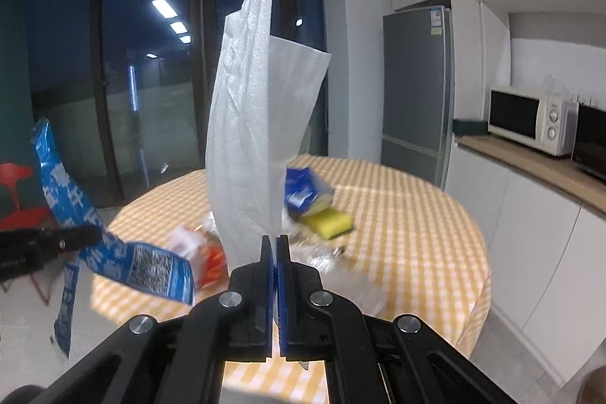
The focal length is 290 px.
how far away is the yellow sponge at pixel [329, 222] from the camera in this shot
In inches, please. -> The camera is 18.1 in from the yellow sponge at pixel [329, 222].
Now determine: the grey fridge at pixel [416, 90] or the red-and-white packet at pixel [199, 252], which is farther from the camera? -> The farther one is the grey fridge.
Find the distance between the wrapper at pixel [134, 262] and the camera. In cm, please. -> It's 25.2 cm away.
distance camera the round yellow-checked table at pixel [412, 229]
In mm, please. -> The depth is 459 mm.
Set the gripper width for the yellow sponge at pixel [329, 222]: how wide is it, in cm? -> Looks like 5.2 cm.
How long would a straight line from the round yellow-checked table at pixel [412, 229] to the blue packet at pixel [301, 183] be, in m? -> roughly 0.220 m
